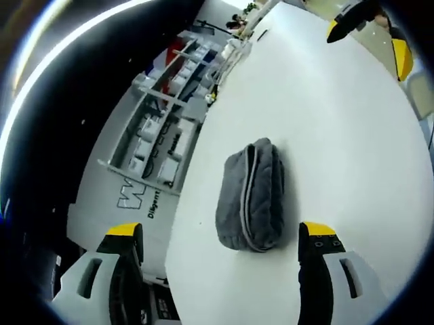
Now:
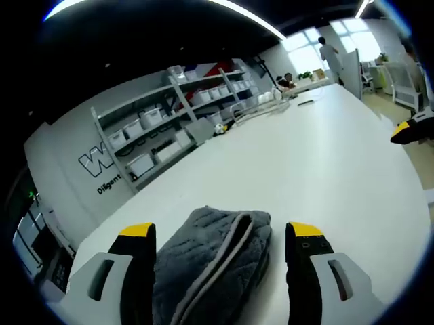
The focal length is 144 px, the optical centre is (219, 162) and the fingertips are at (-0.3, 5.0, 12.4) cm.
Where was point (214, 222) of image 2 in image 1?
[237, 160]
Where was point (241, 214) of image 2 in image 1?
[247, 146]
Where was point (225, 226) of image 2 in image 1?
[243, 158]
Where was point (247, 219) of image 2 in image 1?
[251, 147]
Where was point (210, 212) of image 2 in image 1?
[233, 157]
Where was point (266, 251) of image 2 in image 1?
[276, 160]
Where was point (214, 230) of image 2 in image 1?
[239, 164]
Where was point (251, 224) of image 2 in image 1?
[255, 149]
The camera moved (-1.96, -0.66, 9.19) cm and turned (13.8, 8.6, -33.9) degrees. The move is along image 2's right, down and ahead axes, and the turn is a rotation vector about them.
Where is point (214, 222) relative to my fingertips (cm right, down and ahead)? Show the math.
Match in image 1: (237, 160)
Lens distortion: too large to triangulate
Depth: about 15.1 cm
Right of the camera: about -0.6 cm
Down from the camera: about 6.8 cm
From the fingertips = (right, down, depth) - fingertips = (-0.6, 6.8, 15.1) - (-0.3, 5.0, 12.4) = (-0.3, 1.8, 2.7) cm
Between the fingers? no
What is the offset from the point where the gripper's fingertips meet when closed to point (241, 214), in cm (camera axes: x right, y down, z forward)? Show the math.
Match in image 1: (247, 146)
Lens distortion: too large to triangulate
Depth: about 13.6 cm
Right of the camera: about 2.2 cm
Down from the camera: about 5.3 cm
From the fingertips = (right, down, depth) - fingertips = (2.2, 5.3, 13.6) - (-0.3, 5.0, 12.4) = (2.5, 0.3, 1.2) cm
Between the fingers? maybe
